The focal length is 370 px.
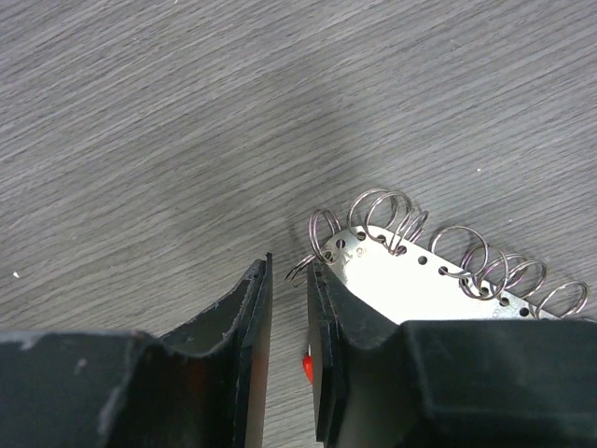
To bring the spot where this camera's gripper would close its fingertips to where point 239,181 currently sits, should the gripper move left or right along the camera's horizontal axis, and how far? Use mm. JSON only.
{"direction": "left", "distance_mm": 23}

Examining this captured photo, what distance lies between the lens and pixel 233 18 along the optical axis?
153mm

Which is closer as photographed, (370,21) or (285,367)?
(370,21)

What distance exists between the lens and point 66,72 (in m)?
0.161

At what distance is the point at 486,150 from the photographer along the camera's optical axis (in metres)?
0.153

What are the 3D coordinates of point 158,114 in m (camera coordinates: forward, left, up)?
(0.161, 0.062, 0.049)

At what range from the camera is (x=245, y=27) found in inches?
6.03

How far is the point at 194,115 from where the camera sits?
15.9 cm

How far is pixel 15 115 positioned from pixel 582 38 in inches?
9.63

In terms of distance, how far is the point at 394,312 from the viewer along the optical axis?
16.4 cm

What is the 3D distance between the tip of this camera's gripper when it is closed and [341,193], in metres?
0.040

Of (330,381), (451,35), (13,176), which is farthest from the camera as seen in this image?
(13,176)

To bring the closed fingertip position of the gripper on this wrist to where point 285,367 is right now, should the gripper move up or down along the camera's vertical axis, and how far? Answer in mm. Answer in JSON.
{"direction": "down", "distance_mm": 48}

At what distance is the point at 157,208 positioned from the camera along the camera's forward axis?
16.6 cm

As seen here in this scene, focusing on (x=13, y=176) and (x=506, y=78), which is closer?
(x=506, y=78)

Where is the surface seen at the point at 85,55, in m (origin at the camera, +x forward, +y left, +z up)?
(0.160, 0.094, 0.075)

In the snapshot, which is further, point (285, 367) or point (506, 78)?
point (285, 367)

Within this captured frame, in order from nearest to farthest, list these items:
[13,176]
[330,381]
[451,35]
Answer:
1. [330,381]
2. [451,35]
3. [13,176]

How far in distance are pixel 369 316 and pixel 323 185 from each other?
0.082 m

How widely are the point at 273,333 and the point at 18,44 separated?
173mm

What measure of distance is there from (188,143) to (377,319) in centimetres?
11.7

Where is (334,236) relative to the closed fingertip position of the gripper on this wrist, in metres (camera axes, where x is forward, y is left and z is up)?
(0.012, -0.019, 0.014)

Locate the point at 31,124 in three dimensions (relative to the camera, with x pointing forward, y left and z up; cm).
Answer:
(16.6, 12.3, 4.6)

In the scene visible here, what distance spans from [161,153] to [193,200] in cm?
2.5

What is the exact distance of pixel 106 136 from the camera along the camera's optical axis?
0.536 feet

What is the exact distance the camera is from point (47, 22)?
0.159 metres

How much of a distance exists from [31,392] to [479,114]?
166 millimetres
